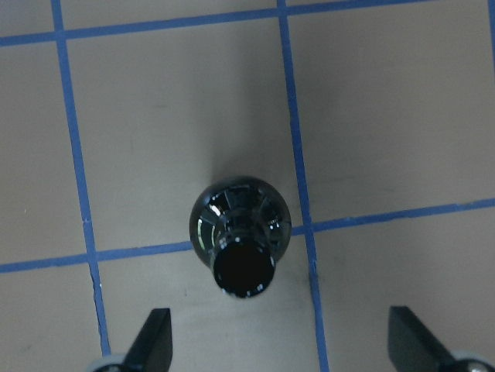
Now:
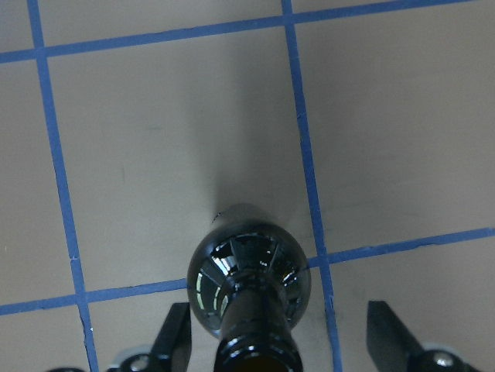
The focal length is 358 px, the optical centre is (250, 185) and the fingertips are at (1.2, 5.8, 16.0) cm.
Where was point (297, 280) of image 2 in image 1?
[279, 227]
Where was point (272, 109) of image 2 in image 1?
[266, 91]
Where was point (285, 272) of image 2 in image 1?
[271, 218]
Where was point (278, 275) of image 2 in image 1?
[264, 217]
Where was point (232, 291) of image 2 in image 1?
[225, 227]
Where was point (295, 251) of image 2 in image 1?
[280, 205]
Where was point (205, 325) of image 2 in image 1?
[206, 261]
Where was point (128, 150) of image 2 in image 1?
[136, 125]
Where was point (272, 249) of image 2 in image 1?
[261, 199]
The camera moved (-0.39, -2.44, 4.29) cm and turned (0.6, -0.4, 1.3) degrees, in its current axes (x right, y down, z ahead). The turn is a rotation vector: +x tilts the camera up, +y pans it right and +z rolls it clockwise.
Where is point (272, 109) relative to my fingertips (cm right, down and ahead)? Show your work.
In image 1: (266, 91)
Lens distortion: small
With the camera's turn undone = (266, 91) rotated by (-0.6, 0.4, -1.3) degrees = (266, 95)
Disparity in y = 95 - 109 = -14 px
Pixels from centre = 95 - 185 = -90 px
Depth = (focal length * move down - pixels from centre * move ahead) / disparity = (358 * (-2.44) - (-90) * 4.29) / (-14) = (-873.52 - (-386.1)) / (-14) = -487.42 / (-14) = 34.8 cm
Right of the camera = (x - centre x) * depth / focal length = (272 - 250) * 34.8 / 358 = 2.1 cm
Down from the camera = (y - centre y) * depth / focal length = (109 - 185) * 34.8 / 358 = -7.4 cm
From the fingertips = (right, down, depth) - fingertips = (2.1, -7.4, 34.8) - (1.2, 5.8, 16.0) = (0.9, -13.2, 18.8) cm
If I closed now, would that point be between the fingertips? no
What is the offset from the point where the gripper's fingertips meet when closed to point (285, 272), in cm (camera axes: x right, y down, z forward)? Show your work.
In image 1: (271, 218)
Lens distortion: small
With the camera's turn undone = (271, 218) rotated by (-0.6, 0.4, -1.3) degrees = (274, 221)
Disparity in y = 221 - 272 = -51 px
Pixels from centre = 221 - 185 = 36 px
Depth = (focal length * move down - pixels from centre * move ahead) / disparity = (358 * (-2.44) - 36 * 4.29) / (-51) = (-873.52 - 154.44) / (-51) = -1027.96 / (-51) = 20.2 cm
Right of the camera = (x - centre x) * depth / focal length = (285 - 250) * 20.2 / 358 = 2.0 cm
Down from the camera = (y - centre y) * depth / focal length = (272 - 185) * 20.2 / 358 = 4.9 cm
From the fingertips = (right, down, depth) - fingertips = (2.0, 4.9, 20.2) - (1.2, 5.8, 16.0) = (0.8, -0.9, 4.2) cm
If I closed now, would that point be between the fingertips? no
